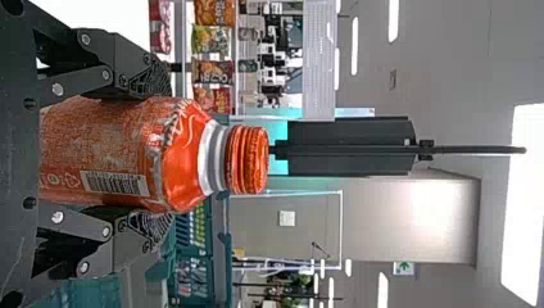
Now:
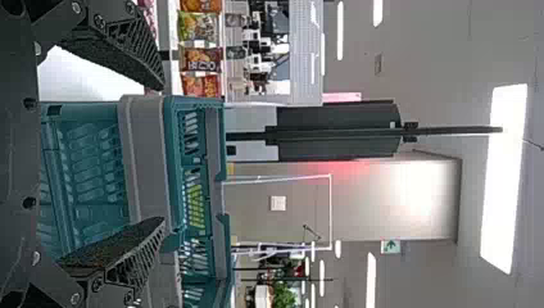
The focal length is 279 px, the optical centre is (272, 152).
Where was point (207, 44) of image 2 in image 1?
[220, 57]
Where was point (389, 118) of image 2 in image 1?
[403, 135]
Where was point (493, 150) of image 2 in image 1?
[514, 171]
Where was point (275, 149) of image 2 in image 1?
[285, 163]
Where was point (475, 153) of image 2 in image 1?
[495, 173]
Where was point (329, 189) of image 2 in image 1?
[339, 206]
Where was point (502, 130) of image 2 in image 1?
[525, 150]
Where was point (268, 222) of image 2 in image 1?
[277, 238]
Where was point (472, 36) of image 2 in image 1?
[492, 53]
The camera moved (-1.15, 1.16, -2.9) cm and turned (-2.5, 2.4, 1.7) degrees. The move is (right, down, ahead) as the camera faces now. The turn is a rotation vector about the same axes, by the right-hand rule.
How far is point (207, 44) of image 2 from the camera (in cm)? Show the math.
In image 1: (220, 57)
Lens distortion: small
With the camera's turn undone = (220, 57) rotated by (2.5, -2.4, -1.7) degrees = (204, 44)
Shift in x = 204 - 207 = -3 px, too small to triangulate
Depth by eye ≈ 155.9 cm
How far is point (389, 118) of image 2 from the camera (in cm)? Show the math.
In image 1: (403, 135)
Lens distortion: small
With the camera's turn undone = (403, 135) rotated by (2.5, -2.4, -1.7) degrees = (389, 120)
Shift in y = 120 - 118 = 2 px, too small to triangulate
Depth by eye ≈ 157.6 cm
